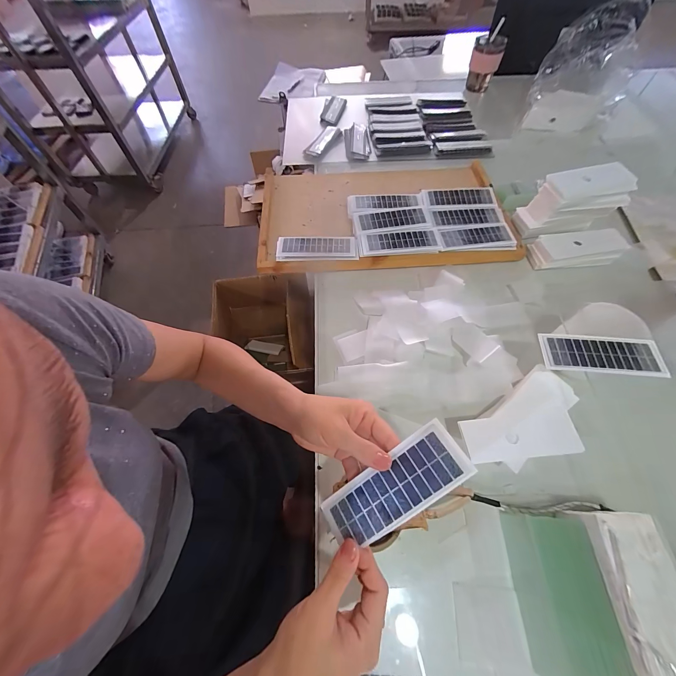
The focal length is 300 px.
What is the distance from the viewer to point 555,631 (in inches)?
11.72

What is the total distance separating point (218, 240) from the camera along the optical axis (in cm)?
177.1

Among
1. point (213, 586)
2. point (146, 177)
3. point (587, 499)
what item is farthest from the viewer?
point (146, 177)

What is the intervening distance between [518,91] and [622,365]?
1130 mm

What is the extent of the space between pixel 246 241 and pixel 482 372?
5.243 ft

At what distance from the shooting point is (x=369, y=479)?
273mm

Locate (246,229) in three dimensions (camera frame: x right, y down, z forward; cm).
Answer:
(-52.2, -62.4, 170.0)

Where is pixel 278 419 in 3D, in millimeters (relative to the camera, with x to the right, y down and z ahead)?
(-65, 89, 323)

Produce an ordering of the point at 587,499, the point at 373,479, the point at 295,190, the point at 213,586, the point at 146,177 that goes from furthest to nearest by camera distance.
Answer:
the point at 146,177, the point at 295,190, the point at 213,586, the point at 587,499, the point at 373,479

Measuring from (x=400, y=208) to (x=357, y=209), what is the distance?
8.6 centimetres

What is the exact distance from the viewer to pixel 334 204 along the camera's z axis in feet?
2.161

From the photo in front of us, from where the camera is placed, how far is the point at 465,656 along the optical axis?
308 millimetres

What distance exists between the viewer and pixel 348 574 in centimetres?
24.7

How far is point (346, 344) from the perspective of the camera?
47.8cm

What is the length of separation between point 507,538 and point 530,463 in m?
0.100

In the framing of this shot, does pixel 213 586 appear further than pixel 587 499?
Yes

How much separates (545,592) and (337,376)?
1.106 ft

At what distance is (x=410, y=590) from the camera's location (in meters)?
0.337

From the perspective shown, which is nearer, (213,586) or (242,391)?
(242,391)

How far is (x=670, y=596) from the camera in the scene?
0.921 ft

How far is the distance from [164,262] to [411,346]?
1871mm

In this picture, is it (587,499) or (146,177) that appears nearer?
(587,499)

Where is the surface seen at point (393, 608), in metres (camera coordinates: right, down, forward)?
(0.061, 0.300, 0.329)
